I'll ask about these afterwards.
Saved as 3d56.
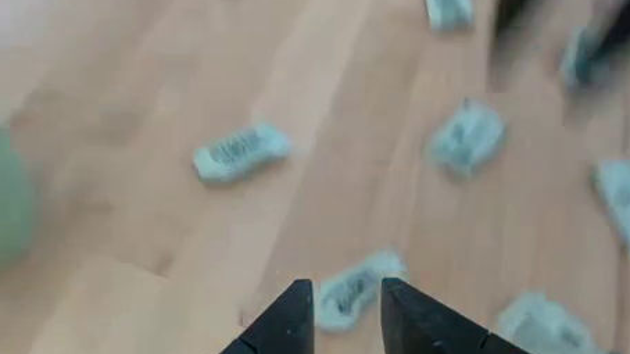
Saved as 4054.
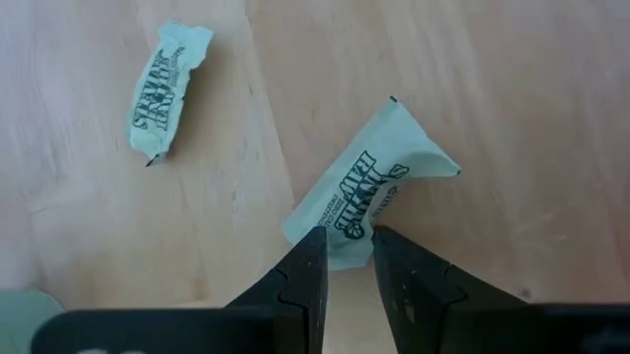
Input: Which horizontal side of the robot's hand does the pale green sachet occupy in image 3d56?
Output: right
